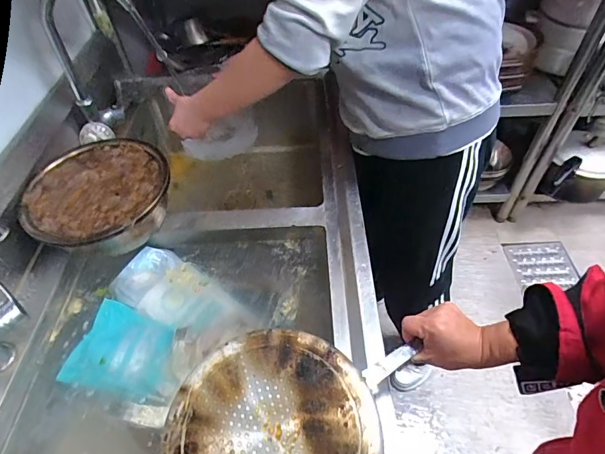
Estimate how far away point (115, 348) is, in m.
0.708
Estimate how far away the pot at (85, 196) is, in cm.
76.2
